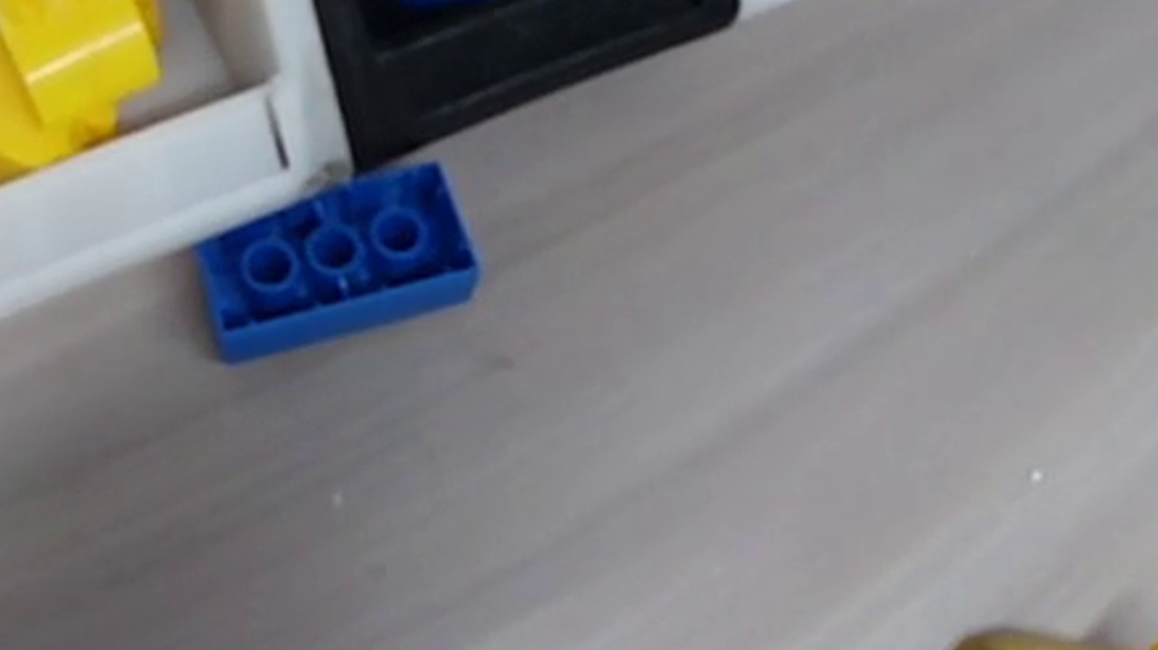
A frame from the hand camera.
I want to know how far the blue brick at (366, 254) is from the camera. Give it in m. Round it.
approx. 0.27 meters
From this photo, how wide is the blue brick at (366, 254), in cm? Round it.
approx. 4 centimeters
